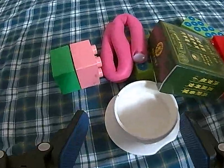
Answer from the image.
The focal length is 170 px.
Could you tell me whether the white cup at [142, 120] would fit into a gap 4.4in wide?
Yes

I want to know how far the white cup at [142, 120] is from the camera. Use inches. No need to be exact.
5in

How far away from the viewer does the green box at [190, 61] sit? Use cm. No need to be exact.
12cm

